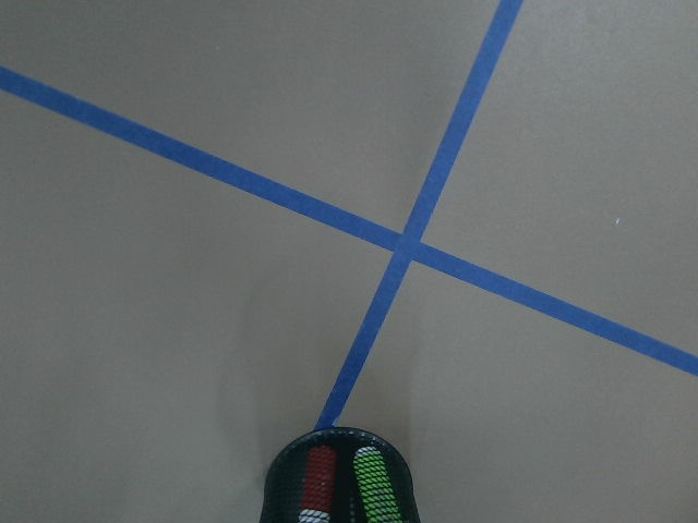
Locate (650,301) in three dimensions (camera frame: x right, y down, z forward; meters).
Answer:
(0.158, 0.022, 0.264)

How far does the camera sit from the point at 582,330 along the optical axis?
10.46 inches

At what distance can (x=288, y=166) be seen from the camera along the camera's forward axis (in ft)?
0.803

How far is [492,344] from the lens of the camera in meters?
0.266

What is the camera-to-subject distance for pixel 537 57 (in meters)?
0.238

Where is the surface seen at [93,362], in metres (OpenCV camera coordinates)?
(-0.133, 0.053, 0.261)

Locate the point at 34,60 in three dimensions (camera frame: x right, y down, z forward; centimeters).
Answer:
(-14.6, -9.2, 23.2)

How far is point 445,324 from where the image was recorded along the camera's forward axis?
0.263m

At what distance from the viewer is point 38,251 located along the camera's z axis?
0.249 m

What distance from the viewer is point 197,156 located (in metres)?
0.242

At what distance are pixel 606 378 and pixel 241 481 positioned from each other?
207 mm

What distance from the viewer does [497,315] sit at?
26.3 centimetres

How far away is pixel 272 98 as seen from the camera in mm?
238

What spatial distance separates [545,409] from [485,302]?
71 millimetres

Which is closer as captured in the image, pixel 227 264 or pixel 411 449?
pixel 227 264

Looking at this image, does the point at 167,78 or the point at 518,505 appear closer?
the point at 167,78

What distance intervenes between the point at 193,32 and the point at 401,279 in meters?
0.154

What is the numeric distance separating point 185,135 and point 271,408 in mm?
147

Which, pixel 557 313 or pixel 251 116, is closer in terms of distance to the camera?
pixel 251 116

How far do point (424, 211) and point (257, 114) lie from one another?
93 millimetres

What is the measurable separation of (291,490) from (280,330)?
0.253 feet
